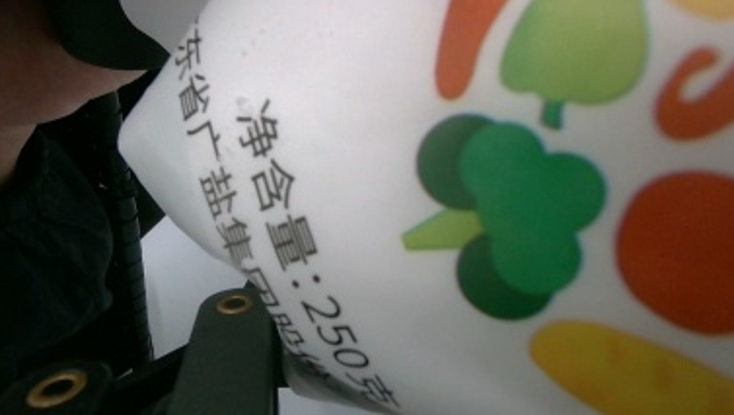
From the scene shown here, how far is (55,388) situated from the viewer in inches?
2.66

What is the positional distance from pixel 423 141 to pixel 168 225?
14.67 inches

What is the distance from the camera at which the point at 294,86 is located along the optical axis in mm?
62

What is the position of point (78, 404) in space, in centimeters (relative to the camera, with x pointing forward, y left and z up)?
(6.3, 4.4, -3.0)

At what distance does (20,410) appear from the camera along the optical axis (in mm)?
62

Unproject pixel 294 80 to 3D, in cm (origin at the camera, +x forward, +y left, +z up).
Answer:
(6.2, 1.1, 1.9)

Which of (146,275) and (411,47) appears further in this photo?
(146,275)

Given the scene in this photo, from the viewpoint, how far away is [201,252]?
0.314 m

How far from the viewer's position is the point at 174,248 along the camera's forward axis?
0.340m

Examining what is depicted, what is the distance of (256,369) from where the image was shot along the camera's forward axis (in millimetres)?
72

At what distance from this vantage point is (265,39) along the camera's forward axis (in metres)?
0.064

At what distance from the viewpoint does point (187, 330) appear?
262mm

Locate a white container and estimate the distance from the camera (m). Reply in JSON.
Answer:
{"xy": [528, 174], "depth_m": 0.050}

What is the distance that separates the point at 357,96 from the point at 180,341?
252 millimetres

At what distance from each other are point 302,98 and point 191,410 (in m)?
0.050

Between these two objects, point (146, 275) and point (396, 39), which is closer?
point (396, 39)
